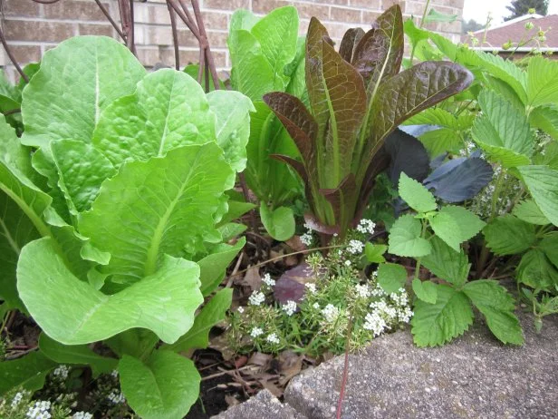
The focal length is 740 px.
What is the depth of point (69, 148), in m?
0.95
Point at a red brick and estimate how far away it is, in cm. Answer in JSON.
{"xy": [37, 31], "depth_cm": 205.7}
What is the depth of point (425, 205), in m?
1.11
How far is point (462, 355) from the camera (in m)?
1.09
